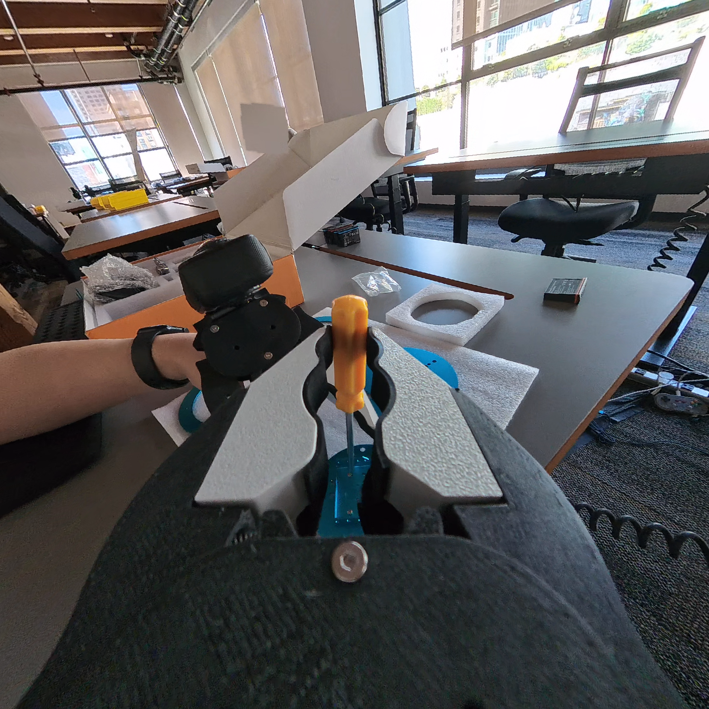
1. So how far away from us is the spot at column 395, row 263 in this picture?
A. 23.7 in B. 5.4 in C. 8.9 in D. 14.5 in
A. 23.7 in
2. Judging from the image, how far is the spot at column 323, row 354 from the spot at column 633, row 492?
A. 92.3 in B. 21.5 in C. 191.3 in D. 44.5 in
D. 44.5 in
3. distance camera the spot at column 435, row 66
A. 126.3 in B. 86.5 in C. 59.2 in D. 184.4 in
A. 126.3 in
